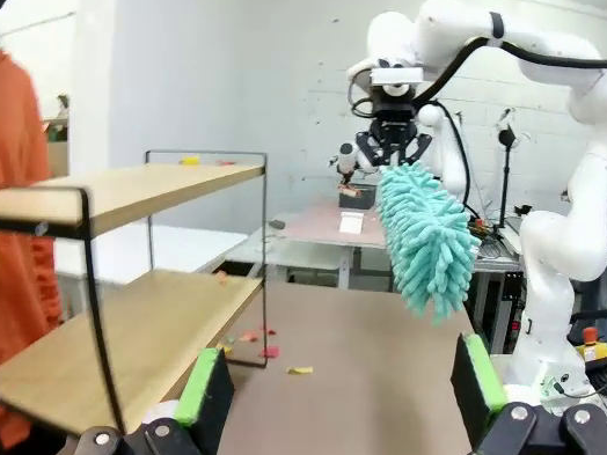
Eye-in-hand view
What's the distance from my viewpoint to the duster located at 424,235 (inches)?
12.9 inches
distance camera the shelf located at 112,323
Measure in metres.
0.478 metres
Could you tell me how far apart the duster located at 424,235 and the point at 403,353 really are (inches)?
18.7 inches
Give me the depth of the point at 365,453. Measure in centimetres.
48.1 centimetres
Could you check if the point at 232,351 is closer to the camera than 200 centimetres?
yes
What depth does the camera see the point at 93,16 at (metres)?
1.707 metres
